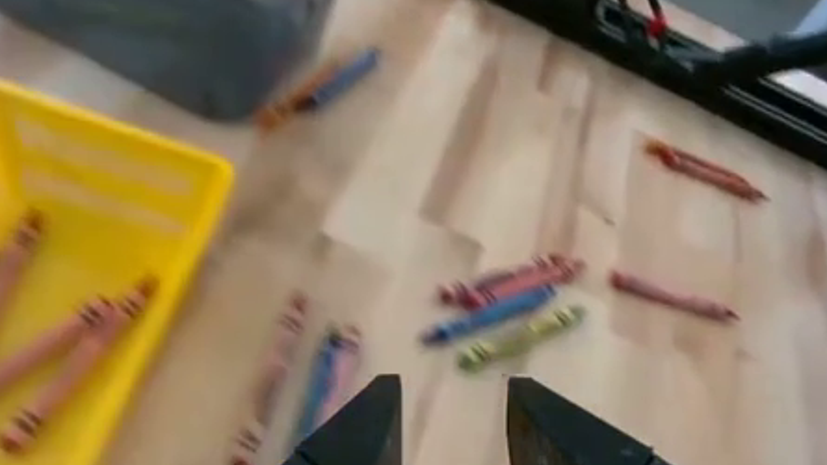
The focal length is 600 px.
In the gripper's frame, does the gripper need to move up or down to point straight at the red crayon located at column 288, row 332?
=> down
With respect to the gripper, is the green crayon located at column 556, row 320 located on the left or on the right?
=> right
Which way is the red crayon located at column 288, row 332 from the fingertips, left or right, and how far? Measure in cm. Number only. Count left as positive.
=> 6.5
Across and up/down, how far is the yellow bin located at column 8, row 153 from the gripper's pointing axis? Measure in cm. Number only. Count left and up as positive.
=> 18.4, 2.5
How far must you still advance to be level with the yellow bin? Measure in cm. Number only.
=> 17.0
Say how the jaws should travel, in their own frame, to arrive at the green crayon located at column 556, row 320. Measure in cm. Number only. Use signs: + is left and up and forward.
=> -7.5, -7.3, 21.8
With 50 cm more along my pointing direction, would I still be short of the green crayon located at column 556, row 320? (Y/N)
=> N
